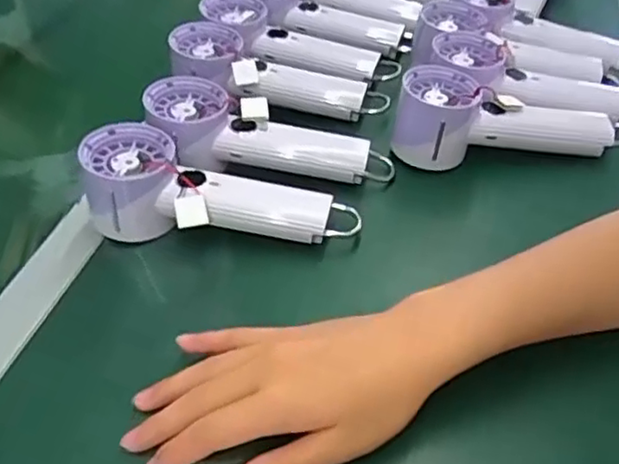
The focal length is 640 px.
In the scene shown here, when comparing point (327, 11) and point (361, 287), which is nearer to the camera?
point (361, 287)

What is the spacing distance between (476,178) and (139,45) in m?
1.20

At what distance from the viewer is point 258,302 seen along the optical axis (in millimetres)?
500

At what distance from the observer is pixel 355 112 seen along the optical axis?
1.844ft

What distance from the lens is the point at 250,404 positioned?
32.4 cm

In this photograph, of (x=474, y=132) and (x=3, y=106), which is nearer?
(x=474, y=132)

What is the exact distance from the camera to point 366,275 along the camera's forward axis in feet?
1.68

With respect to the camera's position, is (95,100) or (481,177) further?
(95,100)

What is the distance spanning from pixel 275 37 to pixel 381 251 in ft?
0.78

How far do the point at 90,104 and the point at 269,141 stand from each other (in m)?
0.84

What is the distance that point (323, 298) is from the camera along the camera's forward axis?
51.2cm

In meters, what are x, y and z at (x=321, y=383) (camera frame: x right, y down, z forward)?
(0.006, 0.076, 0.317)

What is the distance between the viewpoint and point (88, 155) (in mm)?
450

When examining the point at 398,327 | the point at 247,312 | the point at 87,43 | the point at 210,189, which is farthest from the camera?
the point at 87,43

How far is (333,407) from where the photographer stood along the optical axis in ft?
1.04

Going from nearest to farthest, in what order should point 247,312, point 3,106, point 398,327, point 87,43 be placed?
point 398,327 → point 247,312 → point 3,106 → point 87,43

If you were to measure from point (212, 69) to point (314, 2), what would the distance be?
0.17 meters

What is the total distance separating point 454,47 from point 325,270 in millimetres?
223

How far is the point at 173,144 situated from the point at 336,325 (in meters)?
0.20

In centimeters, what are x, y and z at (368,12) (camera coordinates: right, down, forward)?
(6.3, -22.7, 67.0)

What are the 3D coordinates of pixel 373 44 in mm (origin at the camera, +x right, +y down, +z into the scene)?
(64, -182, 629)

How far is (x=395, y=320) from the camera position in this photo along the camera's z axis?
0.34 m

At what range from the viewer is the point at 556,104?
52.1 cm
